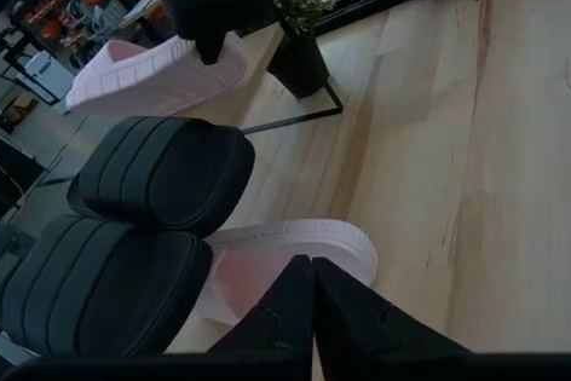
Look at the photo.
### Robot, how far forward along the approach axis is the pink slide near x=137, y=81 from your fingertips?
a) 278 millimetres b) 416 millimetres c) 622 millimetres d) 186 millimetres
a)

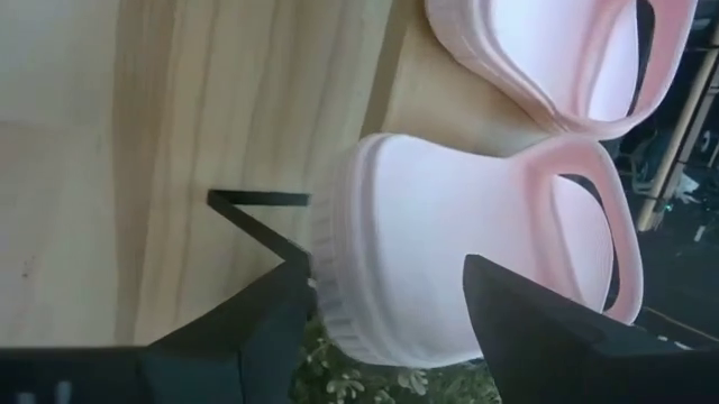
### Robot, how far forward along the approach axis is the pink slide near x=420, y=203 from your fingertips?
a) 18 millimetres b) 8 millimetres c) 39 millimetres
a)

